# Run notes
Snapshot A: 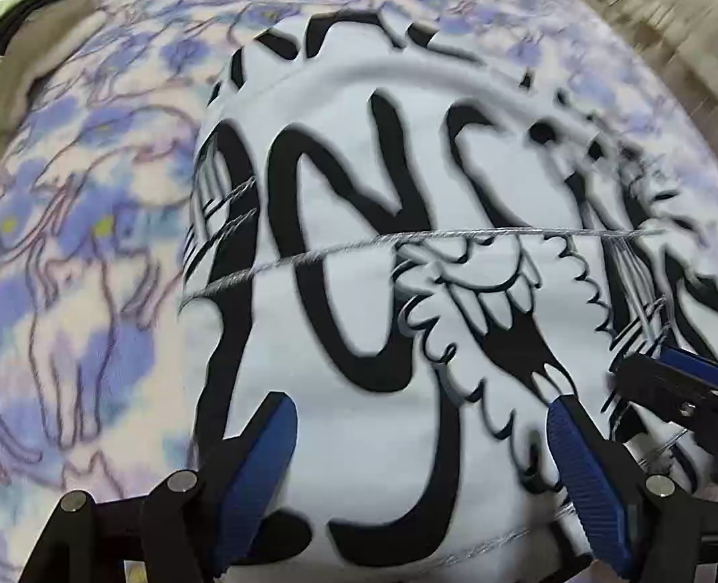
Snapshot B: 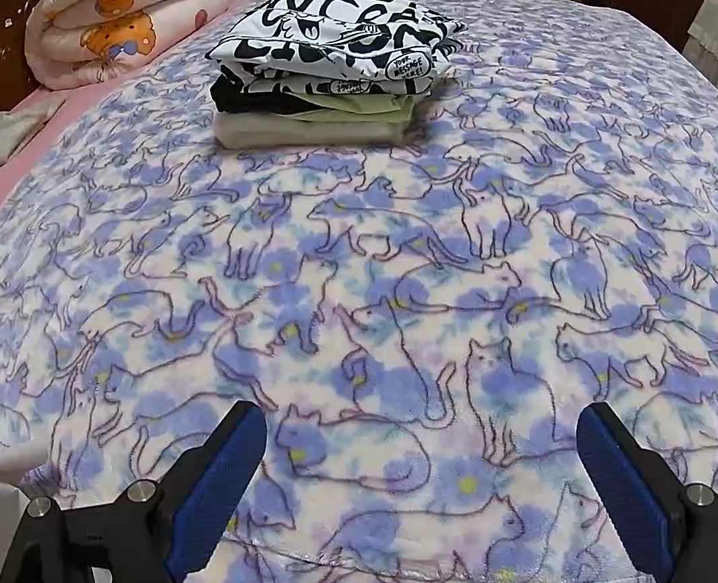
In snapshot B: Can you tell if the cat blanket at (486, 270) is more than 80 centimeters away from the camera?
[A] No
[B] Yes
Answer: [A] No
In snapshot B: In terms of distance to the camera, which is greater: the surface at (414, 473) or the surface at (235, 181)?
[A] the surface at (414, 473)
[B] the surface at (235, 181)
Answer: [B] the surface at (235, 181)
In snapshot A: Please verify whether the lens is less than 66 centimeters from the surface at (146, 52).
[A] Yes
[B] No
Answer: [A] Yes
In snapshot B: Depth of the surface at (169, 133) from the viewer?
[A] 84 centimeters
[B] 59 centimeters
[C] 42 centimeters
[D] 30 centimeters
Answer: [B] 59 centimeters
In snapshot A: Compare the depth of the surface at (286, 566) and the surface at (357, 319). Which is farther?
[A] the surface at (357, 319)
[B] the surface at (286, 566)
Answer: [A] the surface at (357, 319)
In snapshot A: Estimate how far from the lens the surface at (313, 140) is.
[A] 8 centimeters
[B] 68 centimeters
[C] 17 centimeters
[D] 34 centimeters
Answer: [C] 17 centimeters
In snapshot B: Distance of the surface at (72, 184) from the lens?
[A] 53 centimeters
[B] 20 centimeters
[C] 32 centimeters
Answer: [A] 53 centimeters
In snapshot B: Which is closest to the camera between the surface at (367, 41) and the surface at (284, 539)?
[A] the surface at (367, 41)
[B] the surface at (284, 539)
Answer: [B] the surface at (284, 539)
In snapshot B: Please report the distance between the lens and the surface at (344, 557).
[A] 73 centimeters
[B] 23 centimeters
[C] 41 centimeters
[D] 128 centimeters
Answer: [B] 23 centimeters
